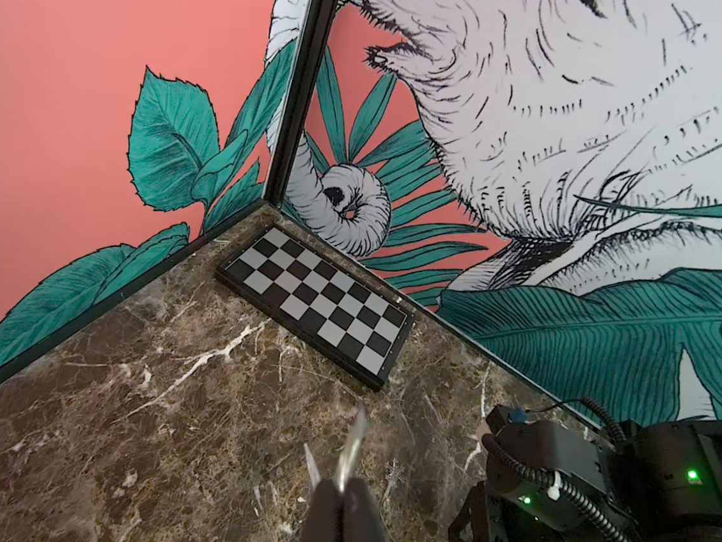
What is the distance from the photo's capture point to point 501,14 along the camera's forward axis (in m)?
0.548

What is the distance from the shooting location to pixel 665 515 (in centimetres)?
30.3

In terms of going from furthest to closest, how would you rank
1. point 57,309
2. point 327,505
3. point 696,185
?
point 696,185 → point 57,309 → point 327,505

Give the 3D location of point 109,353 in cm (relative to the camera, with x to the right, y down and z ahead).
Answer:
(-30.1, 9.1, 50.2)

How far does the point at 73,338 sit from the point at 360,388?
0.362m

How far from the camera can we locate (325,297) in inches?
25.51

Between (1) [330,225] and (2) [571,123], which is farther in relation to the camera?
(1) [330,225]

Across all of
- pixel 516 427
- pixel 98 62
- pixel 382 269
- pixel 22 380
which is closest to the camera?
pixel 516 427

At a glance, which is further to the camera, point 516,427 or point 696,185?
point 696,185

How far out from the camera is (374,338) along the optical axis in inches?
24.78

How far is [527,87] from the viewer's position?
0.574m

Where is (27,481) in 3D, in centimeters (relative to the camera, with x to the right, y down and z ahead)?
(-31.5, 18.5, 39.6)

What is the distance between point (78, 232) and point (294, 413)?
323 millimetres

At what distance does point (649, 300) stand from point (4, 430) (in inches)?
31.62

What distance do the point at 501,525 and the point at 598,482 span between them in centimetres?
12.4

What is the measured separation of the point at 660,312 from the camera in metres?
0.636

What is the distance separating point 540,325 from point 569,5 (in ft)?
1.446

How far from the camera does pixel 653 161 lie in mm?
552

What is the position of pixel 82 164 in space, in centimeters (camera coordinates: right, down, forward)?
(-29.4, -10.6, 43.5)

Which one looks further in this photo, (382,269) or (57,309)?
(382,269)

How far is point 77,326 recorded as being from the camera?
52.6 cm

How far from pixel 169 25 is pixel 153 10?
0.026m

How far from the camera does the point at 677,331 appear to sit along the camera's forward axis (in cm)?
63.8
